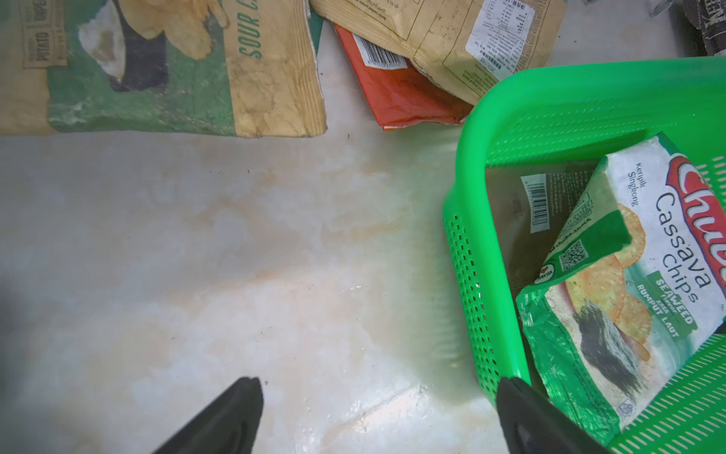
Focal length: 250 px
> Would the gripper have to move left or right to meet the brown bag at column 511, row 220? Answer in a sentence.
In the photo, the brown bag at column 511, row 220 is found to the right of the gripper.
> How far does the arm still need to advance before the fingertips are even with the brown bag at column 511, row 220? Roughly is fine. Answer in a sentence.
To be level with the brown bag at column 511, row 220, the gripper must still advance 0.16 metres.
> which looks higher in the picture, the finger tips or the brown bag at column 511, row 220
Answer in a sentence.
In the picture, the brown bag at column 511, row 220 appears higher than the finger tips.
